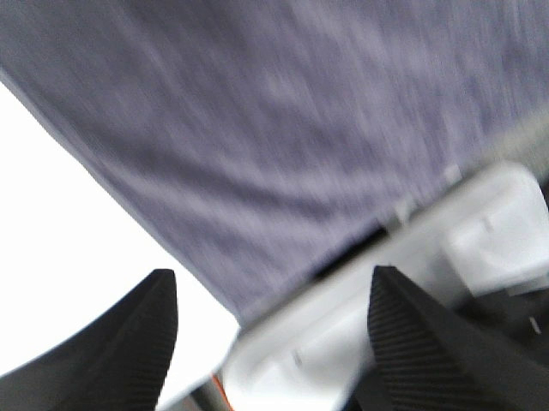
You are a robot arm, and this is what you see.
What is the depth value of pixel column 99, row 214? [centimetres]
26.6 centimetres
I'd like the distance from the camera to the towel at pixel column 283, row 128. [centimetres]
27.3 centimetres
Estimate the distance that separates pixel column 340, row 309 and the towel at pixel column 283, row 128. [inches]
5.8 inches
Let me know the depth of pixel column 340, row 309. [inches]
12.7 inches
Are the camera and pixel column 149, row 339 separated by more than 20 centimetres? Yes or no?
No
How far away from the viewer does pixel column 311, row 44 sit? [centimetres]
25.4 centimetres
